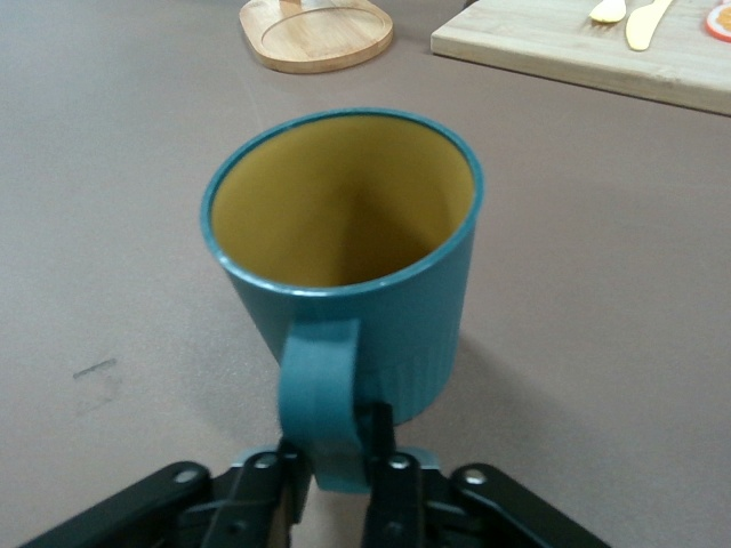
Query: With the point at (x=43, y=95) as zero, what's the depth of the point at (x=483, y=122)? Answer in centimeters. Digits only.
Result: -10.5
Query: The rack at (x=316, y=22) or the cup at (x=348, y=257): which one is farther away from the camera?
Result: rack
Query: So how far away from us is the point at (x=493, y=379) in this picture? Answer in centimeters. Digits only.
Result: 19.0
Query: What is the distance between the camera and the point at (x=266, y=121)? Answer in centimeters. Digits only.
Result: 34.8
